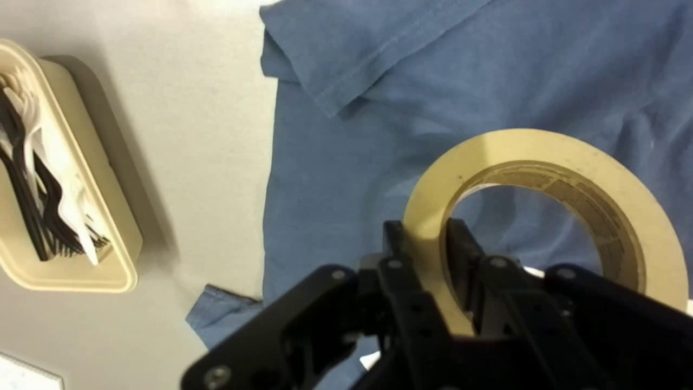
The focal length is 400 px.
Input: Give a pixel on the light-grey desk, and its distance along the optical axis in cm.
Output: column 217, row 162, 34.6 cm
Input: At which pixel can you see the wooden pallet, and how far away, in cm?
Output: I can't answer that: there isn't a wooden pallet in the photo.
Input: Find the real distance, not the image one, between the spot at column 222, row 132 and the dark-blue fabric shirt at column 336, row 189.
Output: I'd say 10.6 cm.
